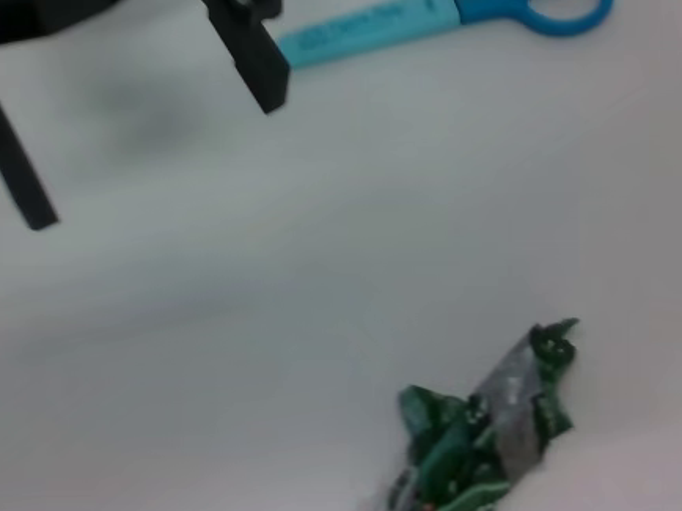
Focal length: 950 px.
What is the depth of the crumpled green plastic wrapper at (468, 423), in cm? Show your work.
True size ≈ 4.2 cm
Edges: (400, 399), (544, 451)
Size in the image = √((544 - 400)² + (451 - 399)²) = 153 px
Depth = focal length · true size / size in the image = 950 · 4.2 / 153 = 26.1 cm
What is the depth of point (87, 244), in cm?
33.3
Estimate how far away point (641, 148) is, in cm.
31.2
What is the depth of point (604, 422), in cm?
27.5
